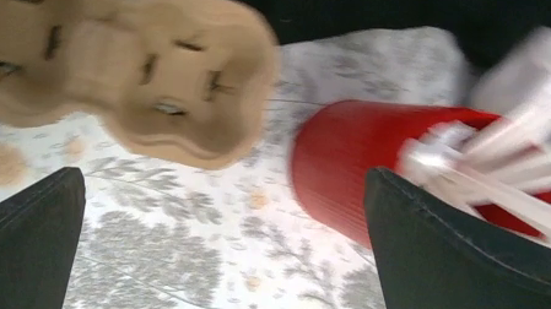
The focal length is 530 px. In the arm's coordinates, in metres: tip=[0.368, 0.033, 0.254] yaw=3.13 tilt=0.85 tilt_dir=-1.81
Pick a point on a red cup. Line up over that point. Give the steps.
Red cup: pixel (352, 136)
Going straight down, the gripper lands at: (152, 118)
Gap right in the image ~ 0.126 m
Gap up in the image ~ -0.012 m
Image right, in the arm's axes = (cos(yaw), sin(yaw)) = (cos(3.13), sin(3.13)) = (-1.000, 0.012)
Image up, in the arm's axes = (-sin(yaw), cos(yaw)) = (-0.012, -1.000)
Move = gap right * image right + gap up * image up = 0.126 * (-1.000, 0.012) + (-0.012) * (-0.012, -1.000) = (-0.126, 0.014) m
Goal = tip + move = (0.368, 0.033) + (-0.126, 0.014) = (0.242, 0.047) m
Distance to move = sqrt((-0.126)**2 + 0.014**2) = 0.127 m
Lined up to begin with (within 0.02 m)? 0.127 >= 0.02, so no
